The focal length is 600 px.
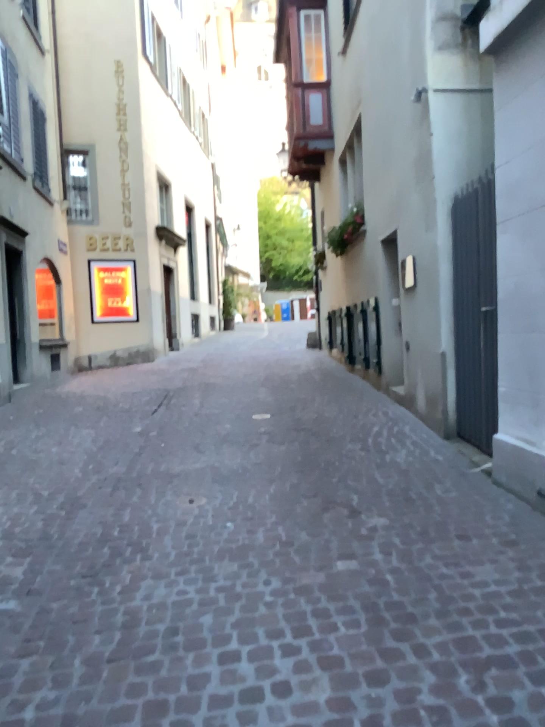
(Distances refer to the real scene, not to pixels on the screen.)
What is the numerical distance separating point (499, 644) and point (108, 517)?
246 centimetres

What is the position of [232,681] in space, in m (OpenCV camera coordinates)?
(-0.14, 1.14, 2.11)

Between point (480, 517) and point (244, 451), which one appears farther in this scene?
point (244, 451)

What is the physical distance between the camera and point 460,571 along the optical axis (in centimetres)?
280

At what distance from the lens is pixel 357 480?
13.9ft

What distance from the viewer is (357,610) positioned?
2486 mm

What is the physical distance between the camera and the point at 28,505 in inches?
157

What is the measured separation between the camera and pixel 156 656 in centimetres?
229

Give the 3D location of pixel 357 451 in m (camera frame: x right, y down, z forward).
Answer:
(0.71, 0.79, 4.96)

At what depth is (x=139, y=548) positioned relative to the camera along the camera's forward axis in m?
3.35

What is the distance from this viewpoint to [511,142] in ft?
11.9

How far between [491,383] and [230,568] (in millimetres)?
2310

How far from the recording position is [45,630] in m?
2.54

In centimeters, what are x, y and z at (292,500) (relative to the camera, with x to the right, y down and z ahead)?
(14, 93, 389)

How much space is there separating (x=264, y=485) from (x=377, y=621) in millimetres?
1856

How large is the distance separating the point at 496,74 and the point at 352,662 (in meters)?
3.49

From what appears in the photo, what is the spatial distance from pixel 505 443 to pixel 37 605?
2836 mm

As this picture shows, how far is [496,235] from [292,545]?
2342 millimetres

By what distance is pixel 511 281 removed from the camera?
372cm
